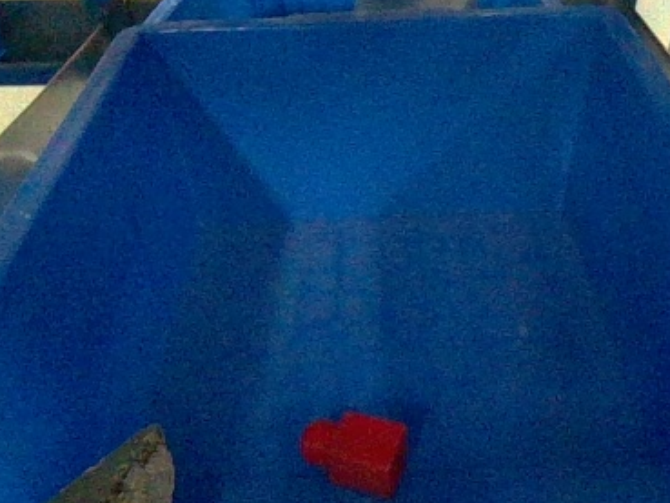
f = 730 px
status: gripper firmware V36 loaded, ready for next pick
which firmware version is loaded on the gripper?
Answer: V36
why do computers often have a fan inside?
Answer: it blows air over the hot parts so they don't overheat.
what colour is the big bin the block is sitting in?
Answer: blue
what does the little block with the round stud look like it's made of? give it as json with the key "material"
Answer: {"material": "plastic"}
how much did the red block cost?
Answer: can't tell from the photo
Would you say the red block at [356, 453] is left or right of the gripper?
Answer: left
